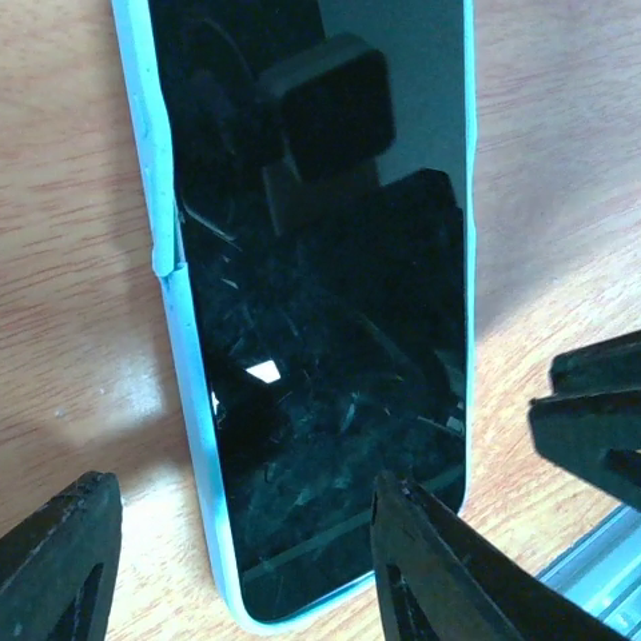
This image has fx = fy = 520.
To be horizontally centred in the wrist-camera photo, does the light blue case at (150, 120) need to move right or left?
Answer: right
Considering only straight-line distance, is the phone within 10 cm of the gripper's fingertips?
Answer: yes
